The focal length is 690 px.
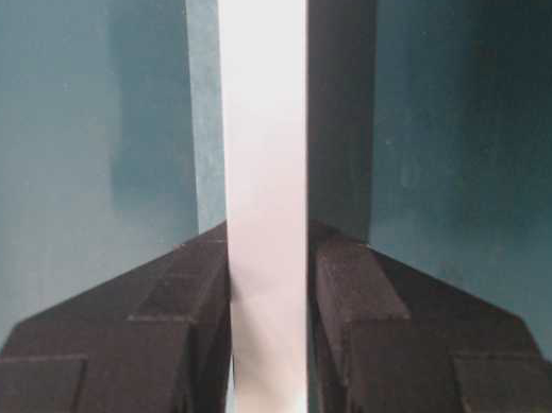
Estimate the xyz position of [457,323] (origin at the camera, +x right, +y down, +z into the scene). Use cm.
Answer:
(2.3, 1.5, 8.8)

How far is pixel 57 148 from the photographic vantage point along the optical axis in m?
0.166

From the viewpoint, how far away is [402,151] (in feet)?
0.529

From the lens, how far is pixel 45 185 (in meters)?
0.169

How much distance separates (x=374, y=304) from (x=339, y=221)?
0.074 metres

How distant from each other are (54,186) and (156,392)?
10.9cm

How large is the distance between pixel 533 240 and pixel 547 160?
0.78 inches

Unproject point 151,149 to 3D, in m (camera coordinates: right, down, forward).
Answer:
(-0.030, -0.014, 0.165)

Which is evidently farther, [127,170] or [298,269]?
[127,170]

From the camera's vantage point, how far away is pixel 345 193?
16.6cm

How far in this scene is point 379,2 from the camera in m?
0.150

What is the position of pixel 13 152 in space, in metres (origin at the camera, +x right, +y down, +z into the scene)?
(-0.064, -0.013, 0.166)

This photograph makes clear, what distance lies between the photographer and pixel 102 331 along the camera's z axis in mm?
83

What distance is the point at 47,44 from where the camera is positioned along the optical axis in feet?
0.515

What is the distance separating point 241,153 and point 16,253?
85mm

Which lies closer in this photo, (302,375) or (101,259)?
(302,375)

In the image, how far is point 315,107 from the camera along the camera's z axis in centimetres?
15.9

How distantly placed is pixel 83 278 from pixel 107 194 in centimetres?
2.4

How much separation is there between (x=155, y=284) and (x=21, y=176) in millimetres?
81

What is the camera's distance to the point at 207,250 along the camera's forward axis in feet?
0.416
